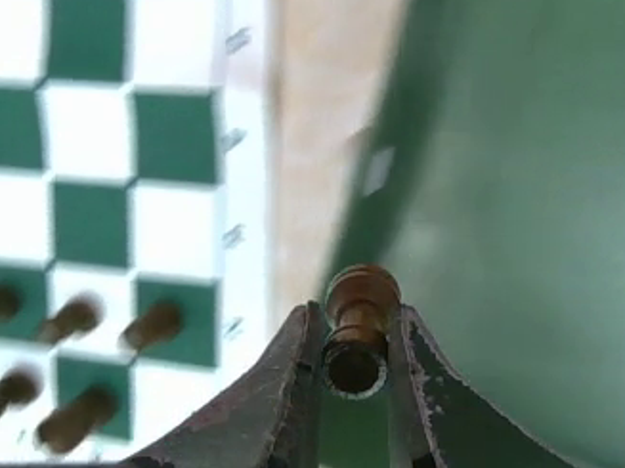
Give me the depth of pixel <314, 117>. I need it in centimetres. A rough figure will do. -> Around 28 cm
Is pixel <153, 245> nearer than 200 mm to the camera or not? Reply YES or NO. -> NO
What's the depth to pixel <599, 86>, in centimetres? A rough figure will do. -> Around 24 cm
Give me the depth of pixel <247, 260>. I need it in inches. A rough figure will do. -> Around 12 in
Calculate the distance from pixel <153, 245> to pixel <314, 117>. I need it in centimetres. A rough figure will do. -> Around 8 cm
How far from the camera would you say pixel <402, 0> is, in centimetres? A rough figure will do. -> Around 26 cm
